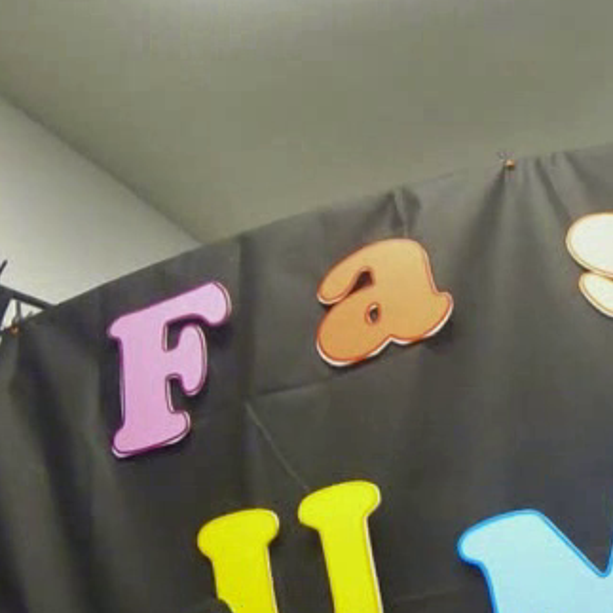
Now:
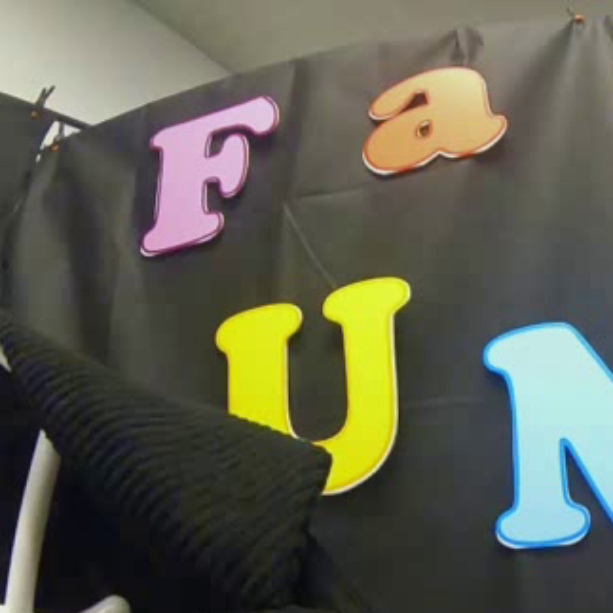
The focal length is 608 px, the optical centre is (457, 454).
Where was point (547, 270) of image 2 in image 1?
[509, 455]
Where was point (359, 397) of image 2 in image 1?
[344, 599]
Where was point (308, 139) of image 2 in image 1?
[262, 328]
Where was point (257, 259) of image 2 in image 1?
[227, 458]
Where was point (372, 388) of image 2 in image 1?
[355, 589]
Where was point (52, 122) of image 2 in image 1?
[8, 300]
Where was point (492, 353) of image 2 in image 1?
[466, 546]
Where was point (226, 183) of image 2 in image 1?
[188, 379]
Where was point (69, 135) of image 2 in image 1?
[27, 316]
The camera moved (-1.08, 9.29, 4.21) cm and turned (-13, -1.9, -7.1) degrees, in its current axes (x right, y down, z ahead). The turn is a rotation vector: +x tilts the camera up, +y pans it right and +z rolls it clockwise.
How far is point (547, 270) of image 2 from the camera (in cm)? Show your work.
In image 1: (509, 455)
Lens distortion: too large to triangulate
Depth by eye ≈ 70.7 cm
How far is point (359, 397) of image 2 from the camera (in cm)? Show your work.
In image 1: (344, 599)
Lens distortion: too large to triangulate
Depth by eye ≈ 73.4 cm
